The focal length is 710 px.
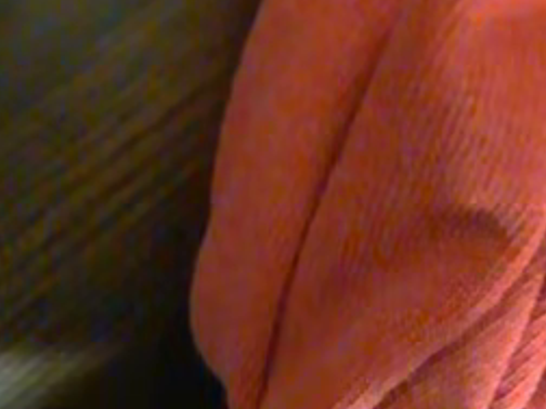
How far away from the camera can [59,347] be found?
0.267 feet

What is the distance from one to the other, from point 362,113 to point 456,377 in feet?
0.10

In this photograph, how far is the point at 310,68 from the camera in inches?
3.15

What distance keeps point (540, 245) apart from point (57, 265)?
0.184 feet

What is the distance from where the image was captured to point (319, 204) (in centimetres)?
8.2

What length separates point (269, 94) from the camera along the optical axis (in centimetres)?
8.1

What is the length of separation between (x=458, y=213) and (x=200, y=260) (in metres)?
0.03

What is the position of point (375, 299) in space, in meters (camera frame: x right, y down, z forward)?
(0.012, 0.010, 0.078)

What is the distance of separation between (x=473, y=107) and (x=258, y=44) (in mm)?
26

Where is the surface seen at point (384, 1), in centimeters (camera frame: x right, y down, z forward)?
(1.3, -2.4, 8.0)

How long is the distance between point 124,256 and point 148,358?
0.02m

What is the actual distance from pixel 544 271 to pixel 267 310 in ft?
0.12

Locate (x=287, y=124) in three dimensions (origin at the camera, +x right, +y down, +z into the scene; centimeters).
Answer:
(0.2, -0.9, 8.1)

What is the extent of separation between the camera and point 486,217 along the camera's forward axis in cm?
7.9

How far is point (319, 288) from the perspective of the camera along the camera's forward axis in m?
0.08

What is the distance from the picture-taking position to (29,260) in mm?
73

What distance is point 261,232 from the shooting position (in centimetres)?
8.2

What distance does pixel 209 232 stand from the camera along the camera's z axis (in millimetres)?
85
